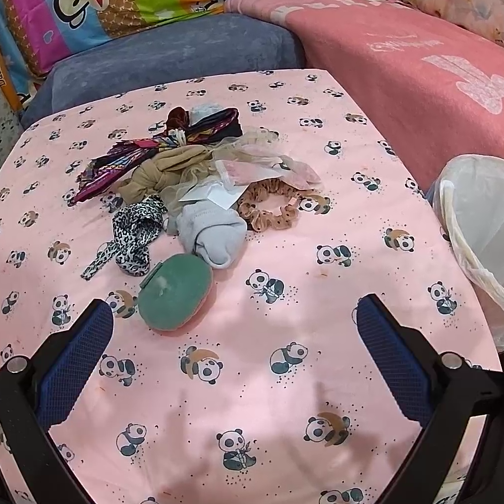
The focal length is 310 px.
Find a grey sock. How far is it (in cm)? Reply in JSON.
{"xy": [213, 235], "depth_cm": 27.2}
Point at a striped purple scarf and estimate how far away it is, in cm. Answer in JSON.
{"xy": [142, 152], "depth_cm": 33.0}
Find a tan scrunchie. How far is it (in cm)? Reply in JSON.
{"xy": [271, 207], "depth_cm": 33.7}
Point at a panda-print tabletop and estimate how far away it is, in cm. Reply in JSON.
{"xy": [330, 284], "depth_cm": 26.9}
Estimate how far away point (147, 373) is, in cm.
22.8
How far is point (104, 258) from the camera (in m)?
0.311
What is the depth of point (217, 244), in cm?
26.9
